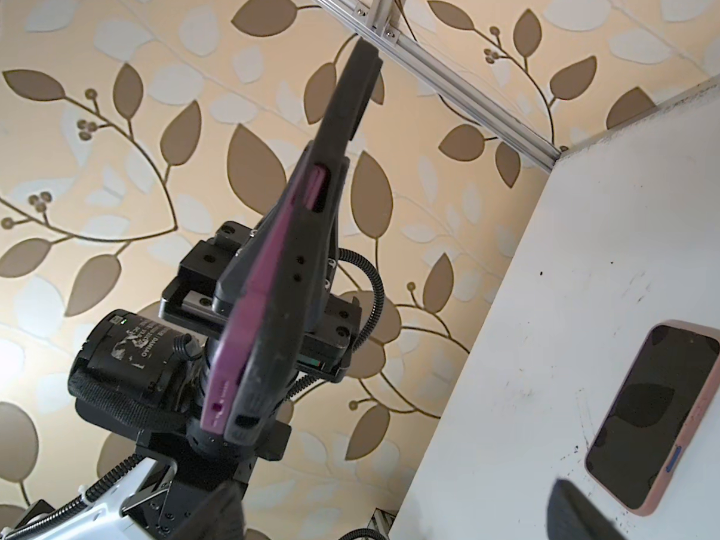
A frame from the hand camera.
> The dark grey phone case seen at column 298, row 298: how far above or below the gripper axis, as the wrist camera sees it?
up by 0.039 metres
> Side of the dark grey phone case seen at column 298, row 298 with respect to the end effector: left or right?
left
